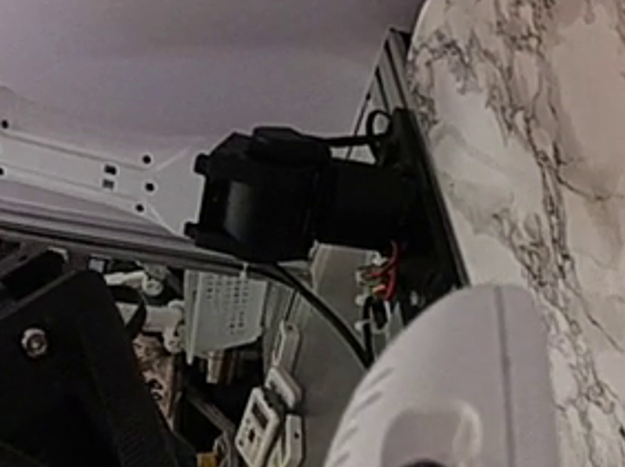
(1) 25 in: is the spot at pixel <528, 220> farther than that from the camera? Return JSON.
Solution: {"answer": false}
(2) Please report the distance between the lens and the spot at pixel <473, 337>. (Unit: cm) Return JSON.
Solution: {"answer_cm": 6.0}
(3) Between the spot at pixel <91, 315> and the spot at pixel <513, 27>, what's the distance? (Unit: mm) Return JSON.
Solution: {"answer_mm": 337}
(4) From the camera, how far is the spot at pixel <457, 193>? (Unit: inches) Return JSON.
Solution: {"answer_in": 18.9}
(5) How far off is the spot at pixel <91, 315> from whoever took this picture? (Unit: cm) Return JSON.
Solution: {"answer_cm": 17.5}
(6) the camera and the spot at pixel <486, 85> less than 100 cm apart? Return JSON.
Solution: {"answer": true}
